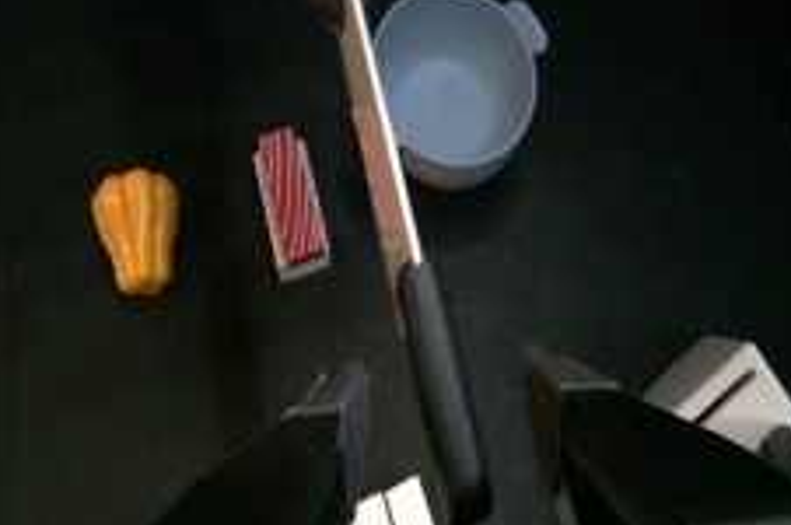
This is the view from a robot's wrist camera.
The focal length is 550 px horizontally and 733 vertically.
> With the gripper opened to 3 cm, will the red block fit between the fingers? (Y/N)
N
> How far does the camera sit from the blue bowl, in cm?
About 52.1 cm
